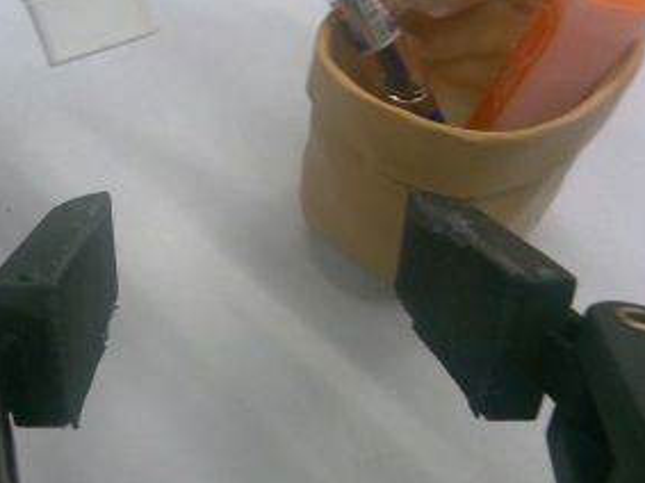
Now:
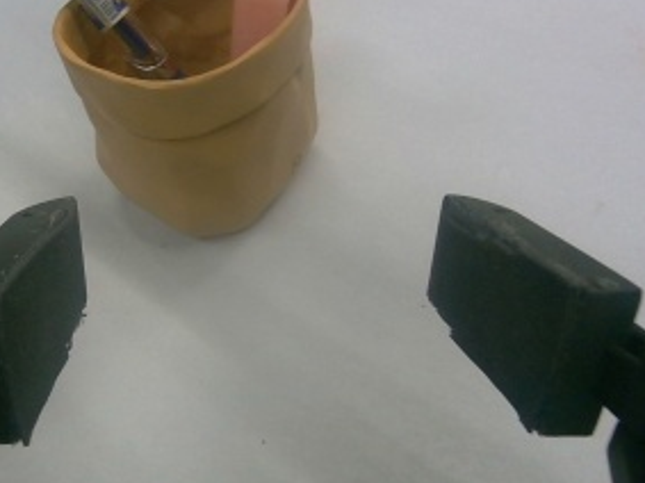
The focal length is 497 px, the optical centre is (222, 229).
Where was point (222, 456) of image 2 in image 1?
out of view
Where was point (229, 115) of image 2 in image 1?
[531, 173]
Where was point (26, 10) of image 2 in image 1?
[185, 8]
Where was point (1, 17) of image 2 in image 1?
[159, 14]
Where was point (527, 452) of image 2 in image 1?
out of view
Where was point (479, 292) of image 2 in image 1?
on the gripper
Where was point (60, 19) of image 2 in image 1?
[323, 37]
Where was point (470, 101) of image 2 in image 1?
out of view
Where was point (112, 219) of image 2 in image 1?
[300, 258]
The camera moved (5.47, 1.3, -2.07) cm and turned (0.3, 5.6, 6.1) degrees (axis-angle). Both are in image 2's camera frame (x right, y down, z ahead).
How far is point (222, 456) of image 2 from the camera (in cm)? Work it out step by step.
Same point in image 1: out of view, so can't triangulate
Depth by eye ~ 14.6 cm
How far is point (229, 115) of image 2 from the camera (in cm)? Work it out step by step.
Same point in image 1: (531, 173)
Lens distortion: small
Corrected for the turn = (531, 173) rotated by (-0.3, -5.6, -6.1) degrees = (460, 150)
Disparity in x = 460 - 229 = 231 px
Pixels from centre = 460 - 222 = 238 px
Depth = (focal length * move right - pixels from centre * move ahead) / disparity = (497 * 5.47 - 238 * (-2.07)) / 231 = (2718.59 - (-492.66)) / 231 = 3211.25 / 231 = 13.9 cm
